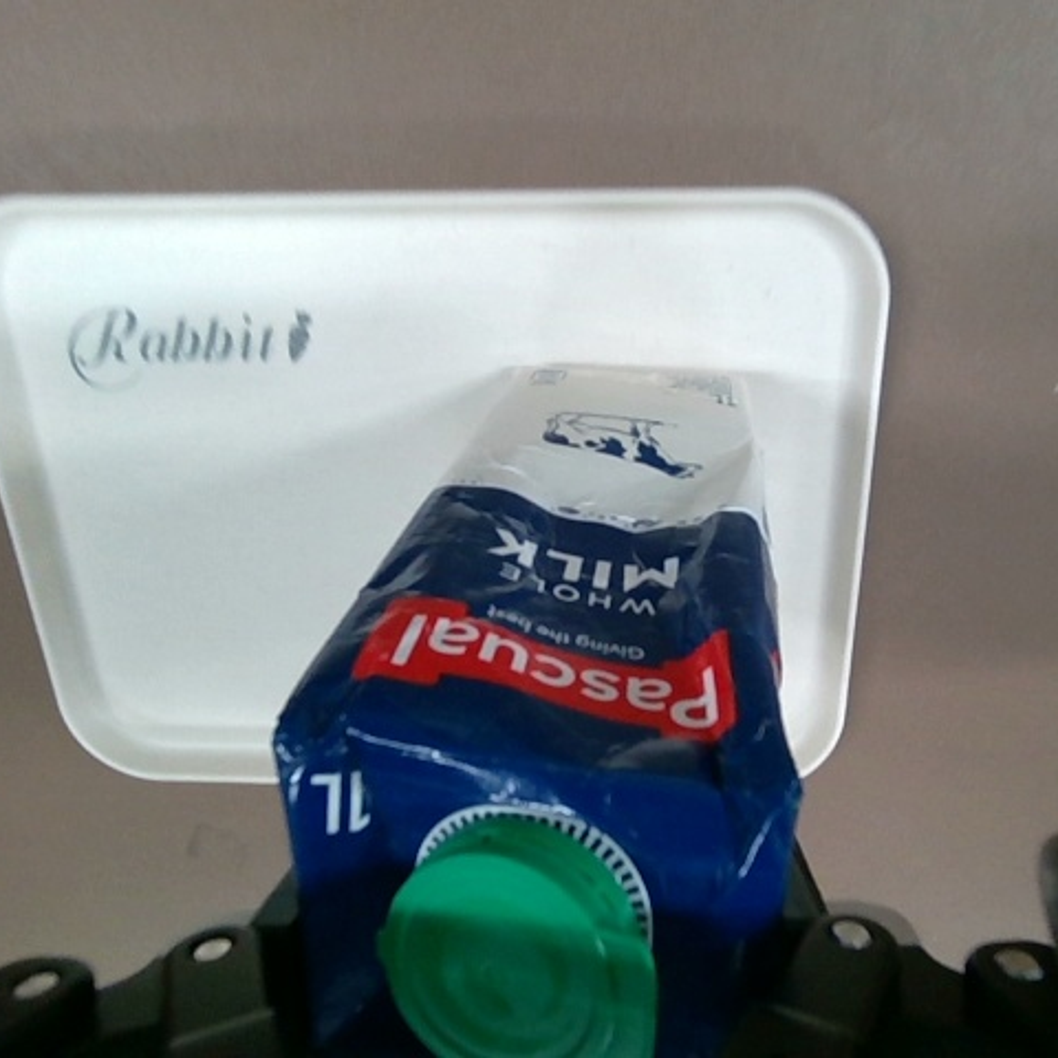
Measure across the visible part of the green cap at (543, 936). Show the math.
Physical size: about 3.3 cm
Endpoints: (378, 936), (646, 936)
Size in the image = 646 - 378 = 268 px
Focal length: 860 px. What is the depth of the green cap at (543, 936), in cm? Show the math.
Distance = focal length * physical size / size in the image = 860 * 3.3 / 268 = 10.6 cm
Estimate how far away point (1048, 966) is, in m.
0.10
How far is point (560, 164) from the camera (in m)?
0.27
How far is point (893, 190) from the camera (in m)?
0.27
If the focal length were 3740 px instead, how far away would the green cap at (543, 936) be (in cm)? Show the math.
Distance = focal length * physical size / size in the image = 3740 * 3.3 / 268 = 46.1 cm
